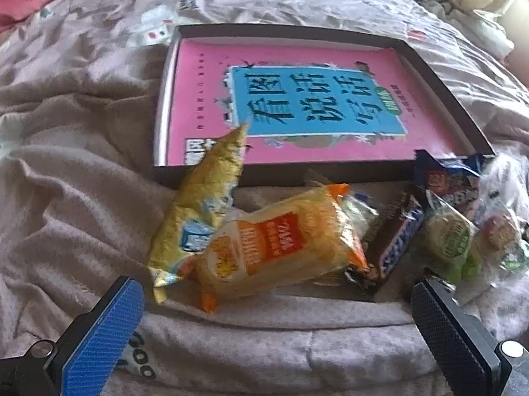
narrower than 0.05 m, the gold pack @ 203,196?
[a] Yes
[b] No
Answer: a
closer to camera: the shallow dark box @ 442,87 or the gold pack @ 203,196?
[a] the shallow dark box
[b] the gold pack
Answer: b
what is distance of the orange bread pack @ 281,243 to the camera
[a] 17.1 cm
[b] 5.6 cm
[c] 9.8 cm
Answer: a
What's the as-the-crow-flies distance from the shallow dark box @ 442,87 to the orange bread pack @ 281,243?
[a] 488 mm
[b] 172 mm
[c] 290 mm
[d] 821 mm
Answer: c
